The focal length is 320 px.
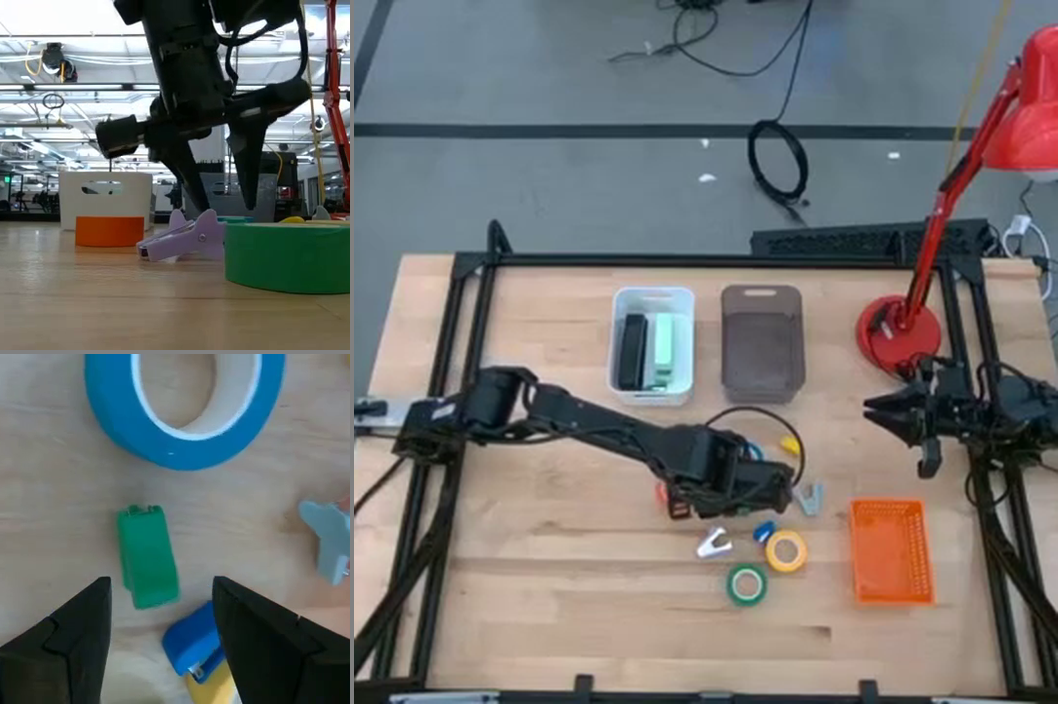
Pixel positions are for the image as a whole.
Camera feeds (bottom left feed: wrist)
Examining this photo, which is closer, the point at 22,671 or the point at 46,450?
the point at 22,671

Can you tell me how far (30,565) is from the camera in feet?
0.387

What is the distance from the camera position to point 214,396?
12.3 cm

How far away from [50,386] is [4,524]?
0.052 m

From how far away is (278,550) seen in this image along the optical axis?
16.5cm

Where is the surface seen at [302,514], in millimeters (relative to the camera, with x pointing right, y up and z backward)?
(61, 7, -161)

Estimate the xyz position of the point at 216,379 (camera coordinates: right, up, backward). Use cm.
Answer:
(1.5, 5.7, -12.3)

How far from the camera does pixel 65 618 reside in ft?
0.232

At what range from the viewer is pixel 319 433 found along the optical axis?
15.0 centimetres

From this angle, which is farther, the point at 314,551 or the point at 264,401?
the point at 314,551

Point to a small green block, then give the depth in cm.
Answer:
(147, 559), 11.7 cm

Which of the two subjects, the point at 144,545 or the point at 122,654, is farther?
the point at 122,654

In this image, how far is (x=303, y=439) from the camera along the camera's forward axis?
0.486 ft

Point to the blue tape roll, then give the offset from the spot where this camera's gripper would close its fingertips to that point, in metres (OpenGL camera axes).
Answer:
(183,403), offset (0.008, 0.068, -0.012)

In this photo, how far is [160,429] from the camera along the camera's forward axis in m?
0.096

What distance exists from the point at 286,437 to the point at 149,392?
65mm

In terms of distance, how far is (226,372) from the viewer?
11.5 centimetres

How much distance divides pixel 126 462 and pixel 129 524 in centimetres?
2.5

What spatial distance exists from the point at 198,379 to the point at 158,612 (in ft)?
0.333
